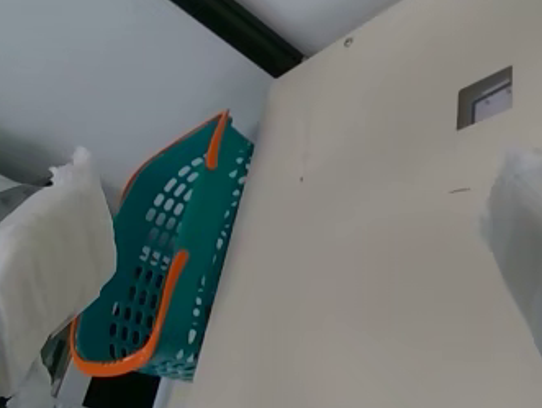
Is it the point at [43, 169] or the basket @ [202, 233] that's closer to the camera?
The basket @ [202, 233]
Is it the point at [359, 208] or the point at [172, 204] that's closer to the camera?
The point at [359, 208]
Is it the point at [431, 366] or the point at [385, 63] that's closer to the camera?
The point at [431, 366]
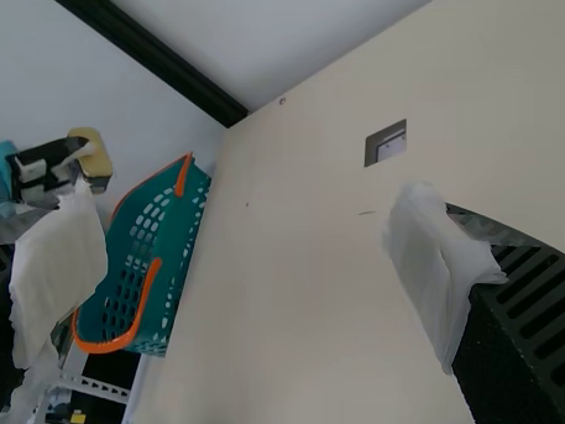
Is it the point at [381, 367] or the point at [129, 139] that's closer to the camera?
The point at [381, 367]
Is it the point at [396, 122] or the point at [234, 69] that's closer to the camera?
The point at [396, 122]
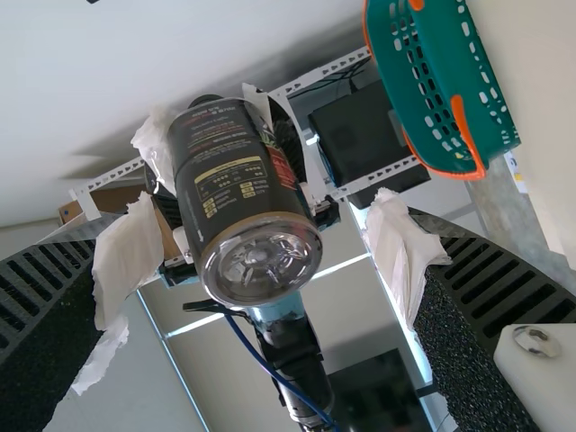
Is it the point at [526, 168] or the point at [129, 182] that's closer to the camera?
The point at [526, 168]
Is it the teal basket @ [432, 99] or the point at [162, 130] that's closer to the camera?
The point at [162, 130]
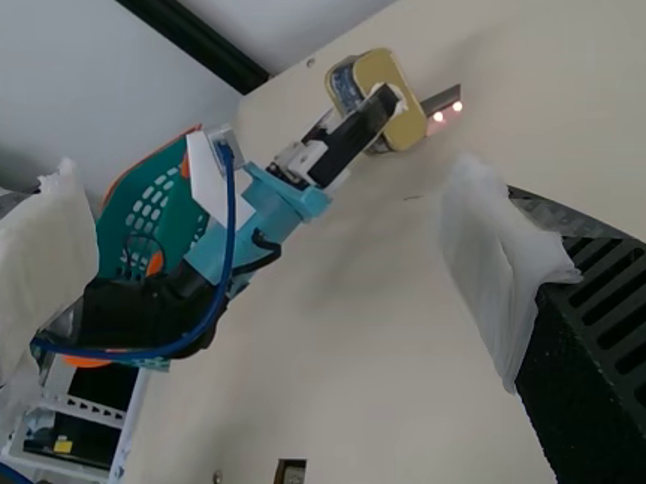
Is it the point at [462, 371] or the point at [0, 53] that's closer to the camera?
The point at [462, 371]
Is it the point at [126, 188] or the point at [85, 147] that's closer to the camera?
The point at [126, 188]
